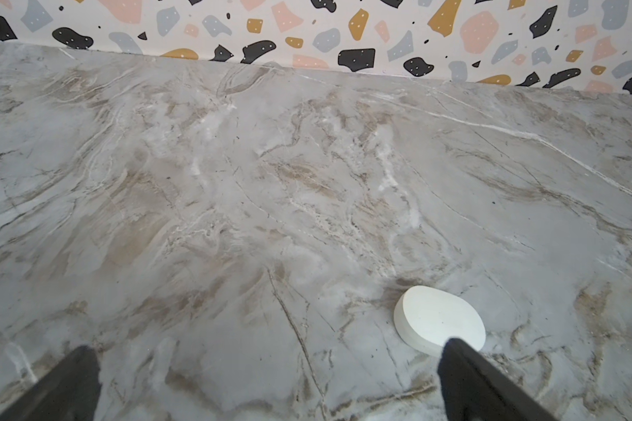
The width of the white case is two inches.
